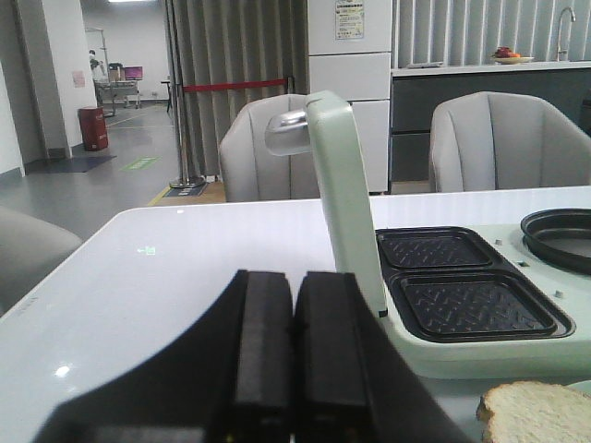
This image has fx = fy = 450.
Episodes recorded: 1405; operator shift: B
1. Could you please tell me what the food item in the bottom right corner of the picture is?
A slice of bread
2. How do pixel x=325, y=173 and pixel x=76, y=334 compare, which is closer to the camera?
When pixel x=325, y=173 and pixel x=76, y=334 are compared by distance to the camera, the closer is pixel x=325, y=173.
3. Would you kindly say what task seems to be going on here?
Preparing food with a countertop cooking appliance
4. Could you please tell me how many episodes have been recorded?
So far, 1405 episodes have been recorded.
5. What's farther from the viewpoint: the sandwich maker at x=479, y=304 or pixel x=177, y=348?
When the sandwich maker at x=479, y=304 and pixel x=177, y=348 are compared by camera distance, the farther is the sandwich maker at x=479, y=304.
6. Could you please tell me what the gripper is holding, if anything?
Nothing that can be seen
